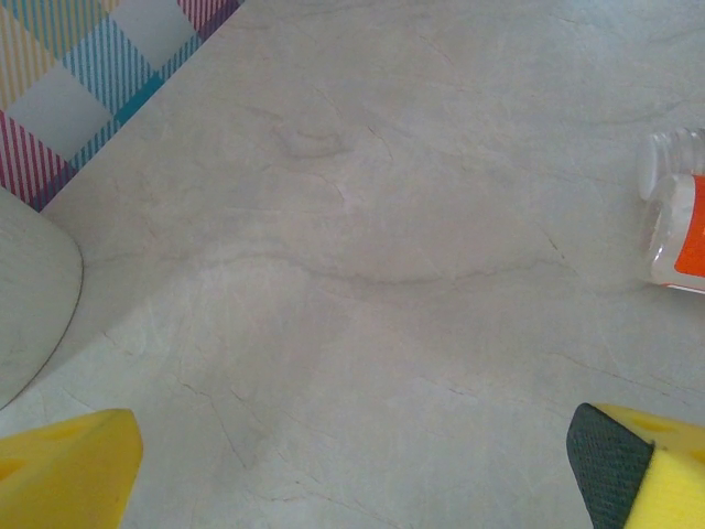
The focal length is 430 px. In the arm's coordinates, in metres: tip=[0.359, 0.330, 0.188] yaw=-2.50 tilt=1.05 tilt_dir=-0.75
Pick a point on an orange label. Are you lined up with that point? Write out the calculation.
Orange label: at (694, 240)
Where the gripper would land if it went straight down: (449, 494)
Offset right in the picture ≈ 0.132 m
Offset up in the picture ≈ 0.095 m
Picture right, in the arm's axes = (cos(yaw), sin(yaw)) = (cos(-2.50), sin(-2.50)) = (-0.801, -0.598)
Picture up, in the arm's axes = (-sin(yaw), cos(yaw)) = (0.598, -0.801)
Move = offset right × picture right + offset up × picture up = 0.132 × (-0.801, -0.598) + 0.095 × (0.598, -0.801) = (-0.049, -0.155) m
New position = tip + move = (0.359, 0.330) + (-0.049, -0.155) = (0.310, 0.175) m
Distance to move = √((-0.049)² + (-0.155)²) = 0.163 m
Lined up (within 0.02 m)? 0.163 ≥ 0.02, so no
